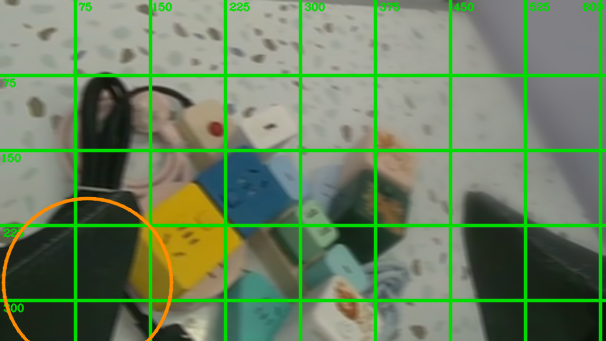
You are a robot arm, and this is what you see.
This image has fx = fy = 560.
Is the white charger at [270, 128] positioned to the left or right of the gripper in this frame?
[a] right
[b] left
[b] left
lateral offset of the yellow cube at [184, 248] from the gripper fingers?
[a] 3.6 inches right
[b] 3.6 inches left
[b] 3.6 inches left
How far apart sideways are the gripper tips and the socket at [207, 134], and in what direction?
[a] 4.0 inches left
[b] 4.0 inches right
[a] 4.0 inches left
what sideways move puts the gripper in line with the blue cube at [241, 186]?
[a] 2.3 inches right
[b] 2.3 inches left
[b] 2.3 inches left
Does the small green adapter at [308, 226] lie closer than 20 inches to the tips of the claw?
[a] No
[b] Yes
[b] Yes
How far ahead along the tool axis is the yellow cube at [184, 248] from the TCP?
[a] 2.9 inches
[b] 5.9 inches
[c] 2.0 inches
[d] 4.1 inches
[d] 4.1 inches
